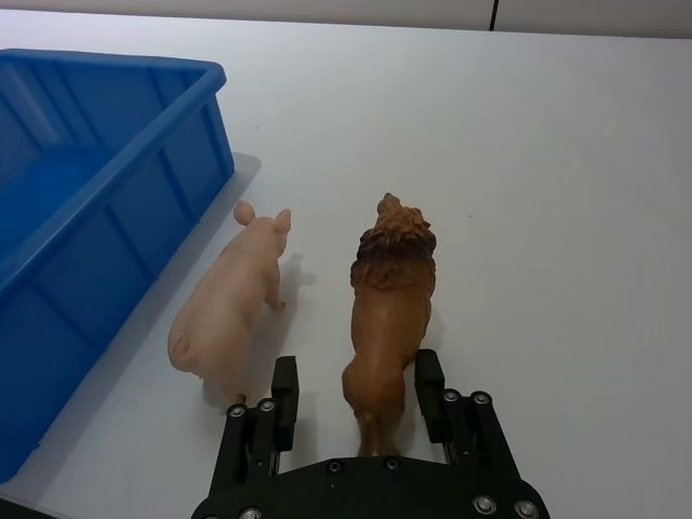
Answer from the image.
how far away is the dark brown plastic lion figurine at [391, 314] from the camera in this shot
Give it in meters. 0.155 m.
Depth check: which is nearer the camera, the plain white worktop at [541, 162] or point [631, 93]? The plain white worktop at [541, 162].
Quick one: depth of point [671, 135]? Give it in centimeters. 30.2 cm.
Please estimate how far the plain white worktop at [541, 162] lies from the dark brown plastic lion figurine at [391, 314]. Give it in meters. 0.201 m.
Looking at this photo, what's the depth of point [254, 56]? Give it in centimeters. 43.6 cm.
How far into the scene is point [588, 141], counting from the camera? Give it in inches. 12.0 in.
